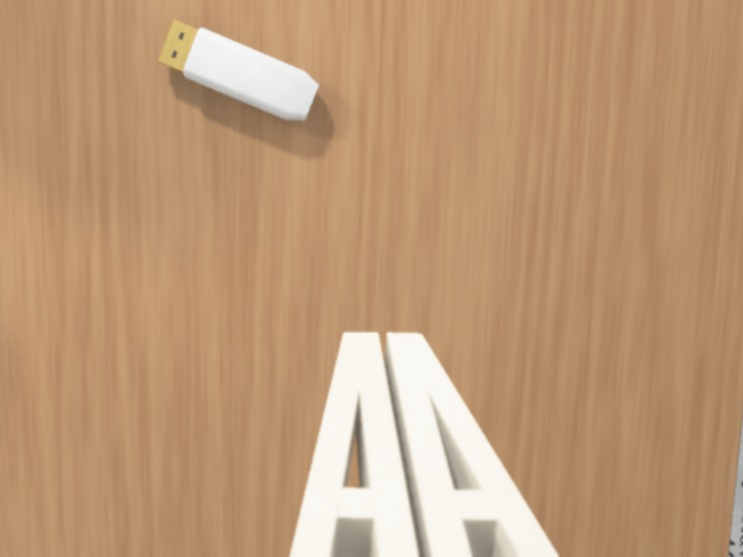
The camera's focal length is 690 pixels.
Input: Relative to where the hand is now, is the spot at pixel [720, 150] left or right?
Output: Right, I think.
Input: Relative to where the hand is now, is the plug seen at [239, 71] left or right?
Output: Left, I think.
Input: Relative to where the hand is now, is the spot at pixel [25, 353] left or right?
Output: Left, I think.
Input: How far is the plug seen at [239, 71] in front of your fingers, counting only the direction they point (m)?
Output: Around 0.156 m to go.
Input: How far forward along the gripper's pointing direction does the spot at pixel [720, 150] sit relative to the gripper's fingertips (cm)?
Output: 15.9 cm from the fingertips.
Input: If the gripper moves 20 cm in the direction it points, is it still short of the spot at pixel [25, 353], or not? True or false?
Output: False.
